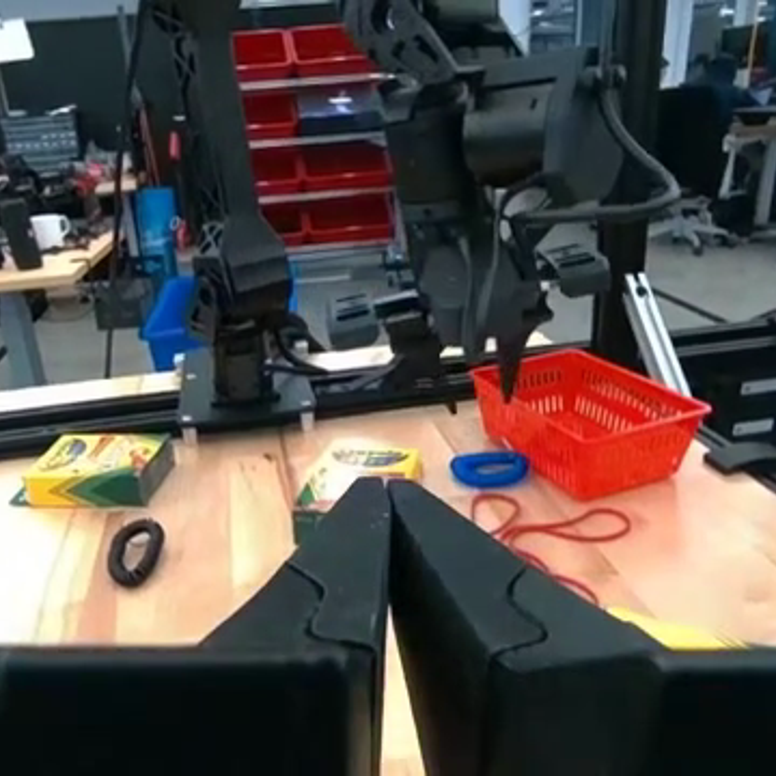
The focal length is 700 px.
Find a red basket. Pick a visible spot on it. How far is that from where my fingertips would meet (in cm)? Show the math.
Where the fingertips would meet: pixel (389, 516), depth ~ 11.0 cm
Red basket: pixel (574, 445), depth ~ 48.1 cm
Forward = object depth - fingertip depth = 48.1 - 11.0 = 37.1 cm
Right of the fingertips ~ 16.2 cm
Down from the fingertips ~ 1.6 cm
Distance = sqrt(forward**2 + right**2 + down**2) = sqrt(37.1**2 + 16.2**2 + 1.6**2) = 40.5 cm
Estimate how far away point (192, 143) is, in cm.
57.1
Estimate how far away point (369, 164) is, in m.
3.698
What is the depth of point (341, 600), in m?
0.067
